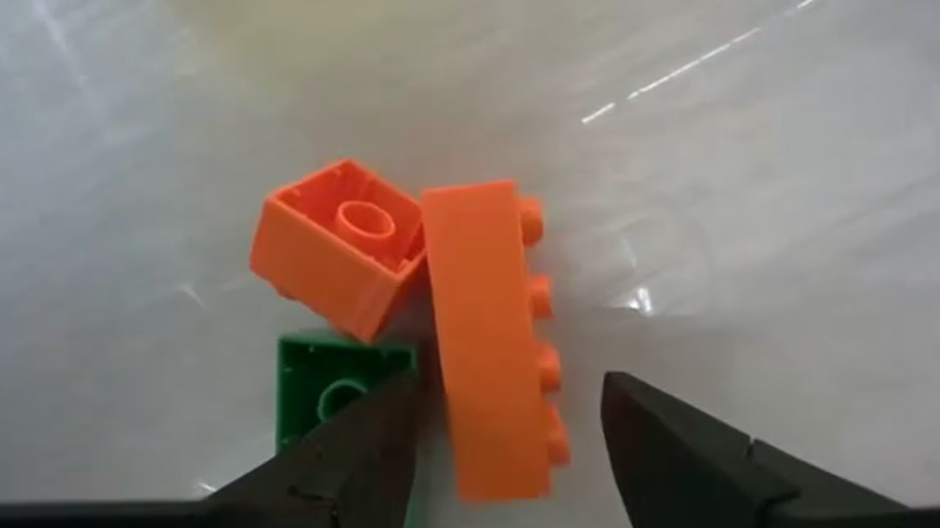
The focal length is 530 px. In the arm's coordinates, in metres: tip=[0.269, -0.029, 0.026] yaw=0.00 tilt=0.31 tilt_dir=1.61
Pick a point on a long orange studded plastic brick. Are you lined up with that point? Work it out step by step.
Long orange studded plastic brick: pixel (492, 341)
Where the gripper would land: (513, 392)
Offset right in the picture ~ -0.004 m
Offset up in the picture ~ 0.011 m
Picture right, in the arm's axes = (cos(yaw), sin(yaw)) = (cos(0.00), sin(0.00)) = (1.000, 0.000)
Picture up, in the arm's axes = (-sin(yaw), cos(yaw)) = (0.000, 1.000)
Move = offset right * picture right + offset up * picture up = -0.004 * (1.000, 0.000) + 0.011 * (0.000, 1.000) = (-0.004, 0.011) m
Target = tip + move = (0.269, -0.029) + (-0.004, 0.011) = (0.265, -0.018) m
Distance to move = sqrt((-0.004)**2 + 0.011**2) = 0.012 m
Lined up (within 0.02 m)? 0.012 < 0.02, so yes
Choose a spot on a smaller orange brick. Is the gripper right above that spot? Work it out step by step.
Smaller orange brick: pixel (338, 246)
Where the gripper would land: (513, 392)
Offset right in the picture ~ -0.035 m
Offset up in the picture ~ 0.030 m
Picture right, in the arm's axes = (cos(yaw), sin(yaw)) = (cos(0.00), sin(0.00)) = (1.000, 0.000)
Picture up, in the arm's axes = (-sin(yaw), cos(yaw)) = (0.000, 1.000)
Move = offset right * picture right + offset up * picture up = -0.035 * (1.000, 0.000) + 0.030 * (0.000, 1.000) = (-0.035, 0.030) m
Target = tip + move = (0.269, -0.029) + (-0.035, 0.030) = (0.234, 0.001) m
Distance to move = sqrt((-0.035)**2 + 0.030**2) = 0.046 m
Lined up (within 0.02 m)? 0.046 >= 0.02, so no
